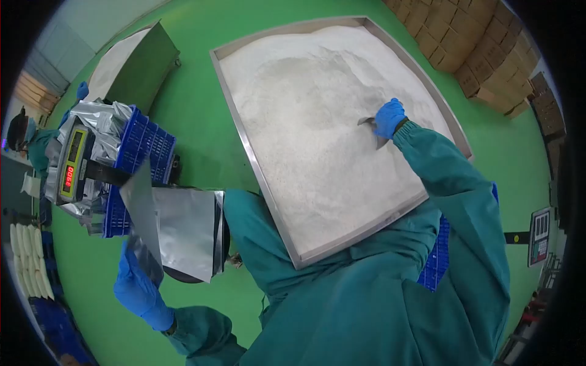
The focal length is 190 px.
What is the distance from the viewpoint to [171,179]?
40.35 inches

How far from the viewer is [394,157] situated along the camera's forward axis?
542 millimetres

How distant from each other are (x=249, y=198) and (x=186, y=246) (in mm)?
234

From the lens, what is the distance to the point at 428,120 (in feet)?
1.518

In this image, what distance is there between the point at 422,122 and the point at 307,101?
0.393 meters

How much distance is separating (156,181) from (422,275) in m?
1.390

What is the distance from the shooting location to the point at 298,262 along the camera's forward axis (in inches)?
16.14

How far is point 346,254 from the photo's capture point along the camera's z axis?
0.445m

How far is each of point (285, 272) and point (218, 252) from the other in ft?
0.634

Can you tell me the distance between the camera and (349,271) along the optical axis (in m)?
0.335

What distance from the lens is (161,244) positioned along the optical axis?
46.2cm

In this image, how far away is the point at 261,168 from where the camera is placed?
1.506 ft

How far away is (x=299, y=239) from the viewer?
46.8cm

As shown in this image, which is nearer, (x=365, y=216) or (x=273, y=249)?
(x=273, y=249)

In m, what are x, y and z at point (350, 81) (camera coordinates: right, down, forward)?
(0.201, -0.326, 0.486)

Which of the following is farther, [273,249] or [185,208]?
[185,208]

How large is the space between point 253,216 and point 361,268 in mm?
274

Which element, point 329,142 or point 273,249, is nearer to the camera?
point 273,249

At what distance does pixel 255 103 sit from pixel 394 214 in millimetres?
493

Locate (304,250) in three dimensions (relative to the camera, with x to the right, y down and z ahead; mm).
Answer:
(49, 165, 467)

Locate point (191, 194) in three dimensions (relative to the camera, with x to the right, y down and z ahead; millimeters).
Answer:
(-263, 21, 475)
